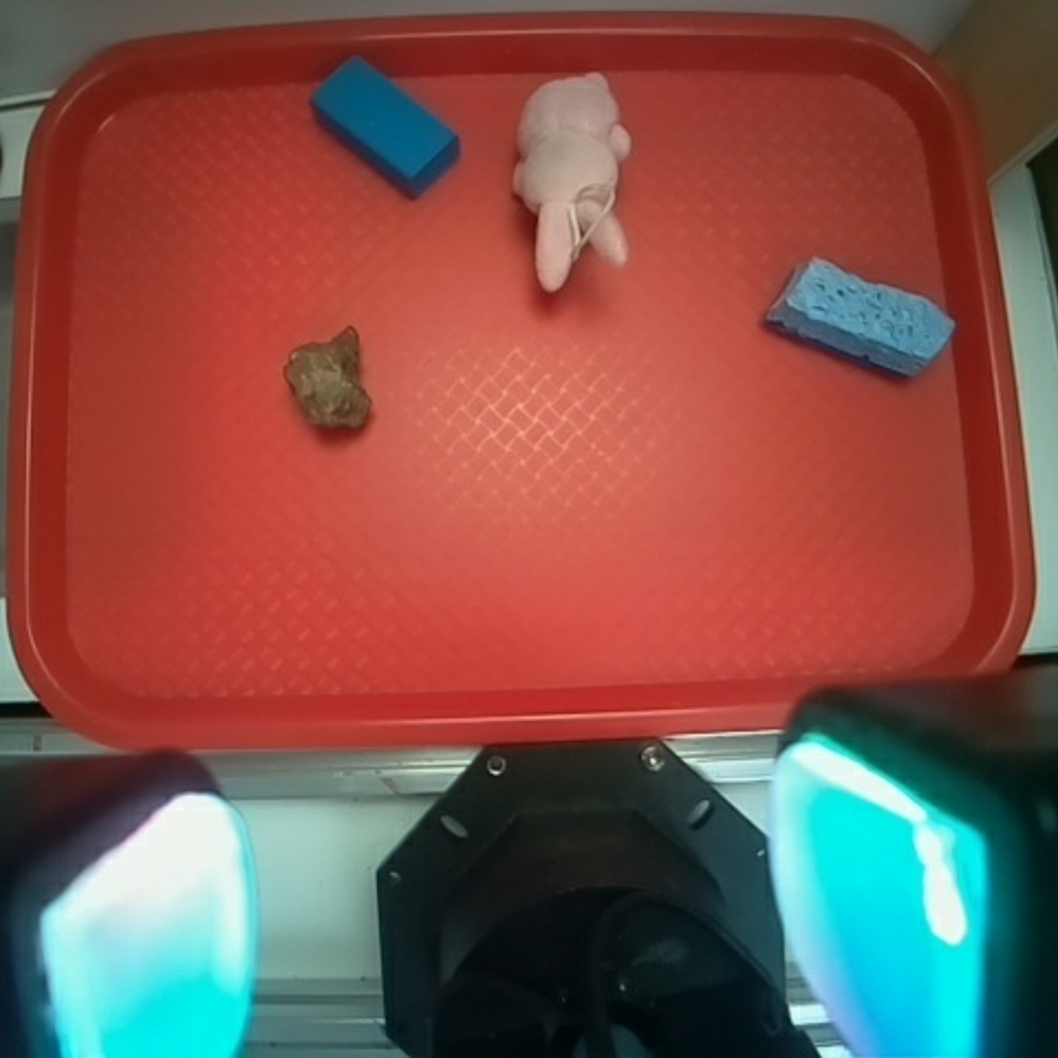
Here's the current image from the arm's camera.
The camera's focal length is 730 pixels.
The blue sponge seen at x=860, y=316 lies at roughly 29.4cm from the camera.
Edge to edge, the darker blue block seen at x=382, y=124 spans 3.4cm.
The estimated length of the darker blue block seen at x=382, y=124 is 6.6cm.
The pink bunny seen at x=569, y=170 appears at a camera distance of 28.6cm.
